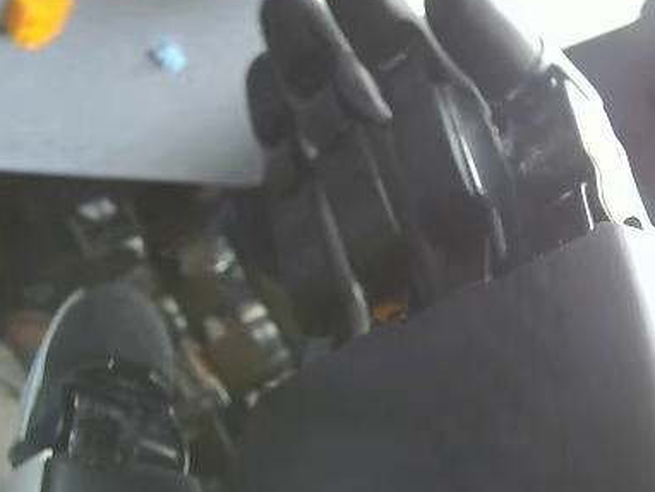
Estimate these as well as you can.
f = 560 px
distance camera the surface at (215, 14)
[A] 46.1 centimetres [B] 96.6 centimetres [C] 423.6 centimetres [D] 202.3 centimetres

[A] 46.1 centimetres

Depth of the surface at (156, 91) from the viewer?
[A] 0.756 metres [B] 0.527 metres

[B] 0.527 metres

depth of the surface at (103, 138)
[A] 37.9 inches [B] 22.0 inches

[B] 22.0 inches

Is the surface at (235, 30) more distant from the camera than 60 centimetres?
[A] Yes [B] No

[B] No

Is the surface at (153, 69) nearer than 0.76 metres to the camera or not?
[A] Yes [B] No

[A] Yes

